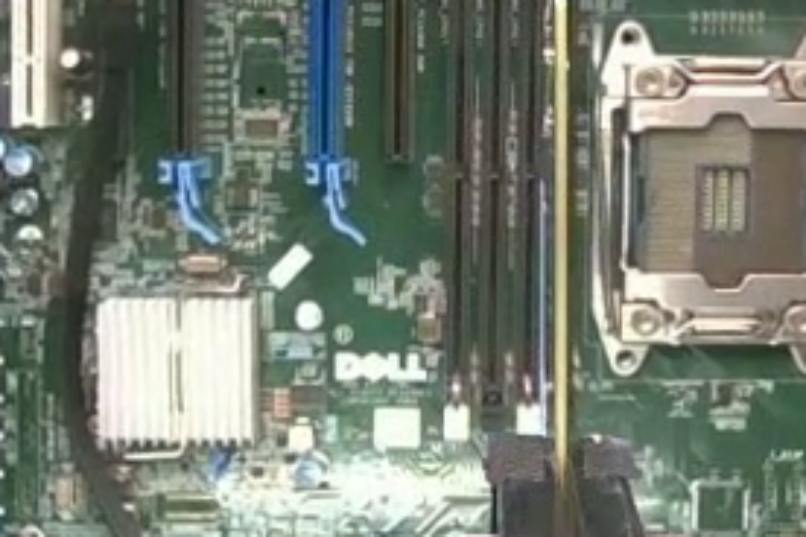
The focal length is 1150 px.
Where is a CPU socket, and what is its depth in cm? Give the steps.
Location: (716, 164)
Edge pixels: (721, 59), (721, 345)
Size in the image = 345 - 59 = 286 px
True size ~ 8.4 cm
Distance = focal length * true size / size in the image = 1150 * 8.4 / 286 = 33.8 cm
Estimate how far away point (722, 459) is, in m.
0.343
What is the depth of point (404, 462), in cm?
34.0
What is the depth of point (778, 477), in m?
0.344
